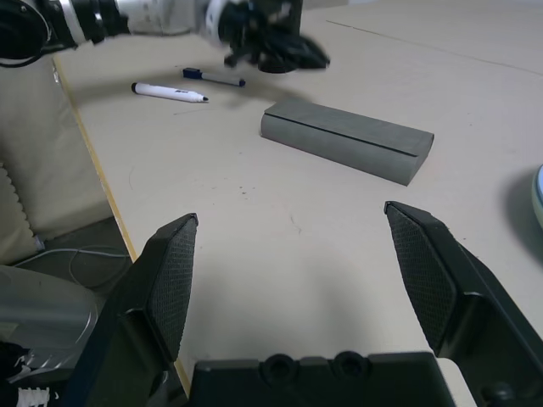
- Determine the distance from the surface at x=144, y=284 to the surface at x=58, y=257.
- approximately 119.3 cm
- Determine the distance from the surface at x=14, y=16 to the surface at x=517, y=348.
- approximately 41.3 cm
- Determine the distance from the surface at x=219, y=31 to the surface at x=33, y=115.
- approximately 87.5 cm
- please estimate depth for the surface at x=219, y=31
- approximately 34.3 cm
